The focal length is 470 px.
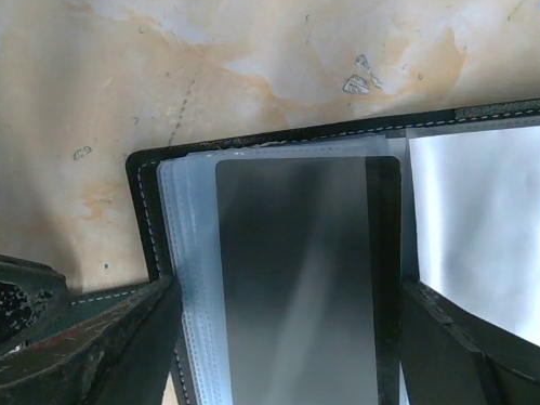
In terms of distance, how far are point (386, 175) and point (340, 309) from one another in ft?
0.141

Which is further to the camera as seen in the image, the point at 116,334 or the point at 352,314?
the point at 352,314

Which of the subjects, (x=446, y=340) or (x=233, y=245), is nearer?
(x=446, y=340)

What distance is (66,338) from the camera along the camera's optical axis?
9.5cm

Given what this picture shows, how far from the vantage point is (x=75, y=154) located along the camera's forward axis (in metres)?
0.146

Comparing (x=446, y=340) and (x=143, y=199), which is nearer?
(x=446, y=340)

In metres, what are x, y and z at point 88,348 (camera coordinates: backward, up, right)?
(-0.087, -0.027, -0.033)

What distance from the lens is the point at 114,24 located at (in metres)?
0.138

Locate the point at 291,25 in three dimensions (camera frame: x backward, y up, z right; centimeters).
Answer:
(-13.9, 5.2, 0.7)

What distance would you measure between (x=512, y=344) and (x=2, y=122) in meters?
0.146

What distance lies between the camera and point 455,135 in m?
0.132

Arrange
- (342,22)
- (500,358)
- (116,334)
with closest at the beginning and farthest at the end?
1. (500,358)
2. (116,334)
3. (342,22)

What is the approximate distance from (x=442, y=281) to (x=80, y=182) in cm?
11.6

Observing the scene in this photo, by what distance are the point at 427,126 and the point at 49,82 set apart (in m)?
0.112

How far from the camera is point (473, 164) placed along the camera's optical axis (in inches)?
5.24

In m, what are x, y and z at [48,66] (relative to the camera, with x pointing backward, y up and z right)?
(-0.140, 0.039, -0.064)

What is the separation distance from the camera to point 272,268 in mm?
143

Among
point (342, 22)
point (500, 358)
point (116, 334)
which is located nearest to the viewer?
point (500, 358)

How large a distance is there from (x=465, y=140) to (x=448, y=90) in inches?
0.87

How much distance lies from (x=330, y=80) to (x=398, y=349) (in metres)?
0.084

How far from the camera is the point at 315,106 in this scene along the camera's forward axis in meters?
0.145

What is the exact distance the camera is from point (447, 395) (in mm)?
94

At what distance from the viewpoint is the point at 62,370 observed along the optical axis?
0.250 ft
